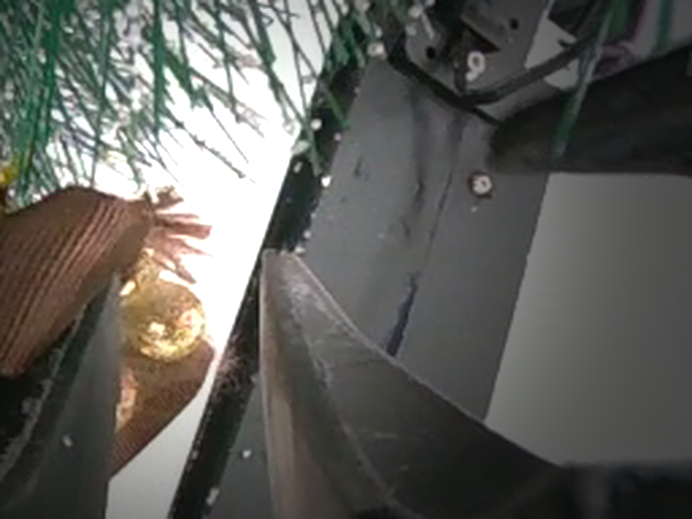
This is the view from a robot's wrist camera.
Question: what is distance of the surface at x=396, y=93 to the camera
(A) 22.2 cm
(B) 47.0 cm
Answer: (B)

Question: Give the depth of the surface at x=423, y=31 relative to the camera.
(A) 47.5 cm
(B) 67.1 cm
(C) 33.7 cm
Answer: (A)

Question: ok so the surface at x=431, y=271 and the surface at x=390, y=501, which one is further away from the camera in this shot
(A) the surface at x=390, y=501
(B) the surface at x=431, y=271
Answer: (B)

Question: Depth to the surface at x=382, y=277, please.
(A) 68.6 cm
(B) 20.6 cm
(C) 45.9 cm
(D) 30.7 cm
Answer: (C)

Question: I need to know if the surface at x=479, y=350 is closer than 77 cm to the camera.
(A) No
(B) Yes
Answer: (B)

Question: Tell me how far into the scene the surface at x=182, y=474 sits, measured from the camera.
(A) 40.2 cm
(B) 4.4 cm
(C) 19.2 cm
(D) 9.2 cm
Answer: (A)

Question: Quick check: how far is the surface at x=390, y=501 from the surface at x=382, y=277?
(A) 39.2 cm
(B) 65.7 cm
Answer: (A)

